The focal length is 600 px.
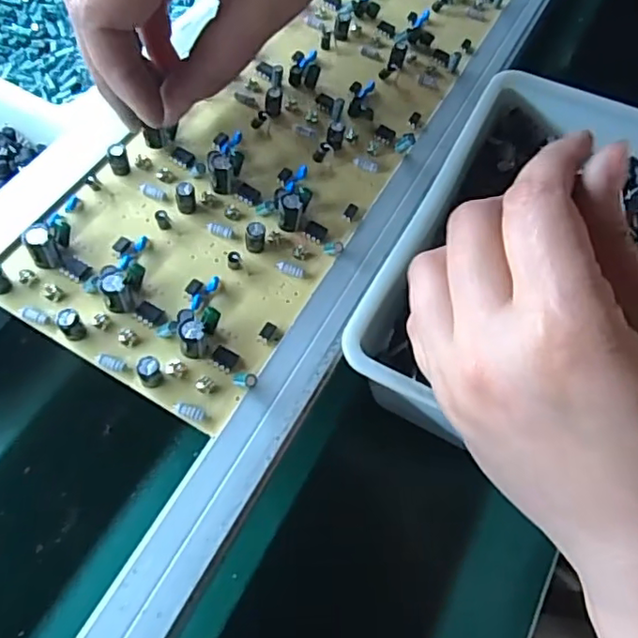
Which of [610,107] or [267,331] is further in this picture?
[610,107]

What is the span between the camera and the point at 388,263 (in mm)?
257

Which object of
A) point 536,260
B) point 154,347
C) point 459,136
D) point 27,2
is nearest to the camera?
point 536,260

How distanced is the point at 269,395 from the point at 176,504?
48 mm

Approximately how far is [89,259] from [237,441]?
3.77 inches

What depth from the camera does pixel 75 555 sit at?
0.874 feet

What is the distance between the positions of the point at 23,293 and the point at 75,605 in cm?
12.5

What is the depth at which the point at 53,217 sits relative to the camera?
24.7 centimetres

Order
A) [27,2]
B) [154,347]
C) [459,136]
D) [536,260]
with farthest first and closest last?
[27,2], [459,136], [154,347], [536,260]

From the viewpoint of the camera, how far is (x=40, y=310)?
23.3 cm

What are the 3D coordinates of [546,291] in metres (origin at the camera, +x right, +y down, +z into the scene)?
(0.061, -0.008, 0.157)

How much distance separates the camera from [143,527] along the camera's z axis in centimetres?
27.1

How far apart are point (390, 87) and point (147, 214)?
14.2 cm

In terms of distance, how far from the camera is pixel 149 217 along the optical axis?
25.6 cm

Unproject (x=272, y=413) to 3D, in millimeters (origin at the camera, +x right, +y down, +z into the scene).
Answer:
(-16, 33, 228)

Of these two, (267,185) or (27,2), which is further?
(27,2)

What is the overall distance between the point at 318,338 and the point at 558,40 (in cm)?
33.8

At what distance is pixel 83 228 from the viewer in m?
0.251

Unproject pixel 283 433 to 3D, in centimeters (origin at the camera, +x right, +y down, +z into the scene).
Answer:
(-1.2, 4.0, 22.5)

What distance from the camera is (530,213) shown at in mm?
166

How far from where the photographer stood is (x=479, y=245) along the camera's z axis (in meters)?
0.179

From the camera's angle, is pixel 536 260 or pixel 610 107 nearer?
pixel 536 260

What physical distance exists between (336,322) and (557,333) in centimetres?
10.6
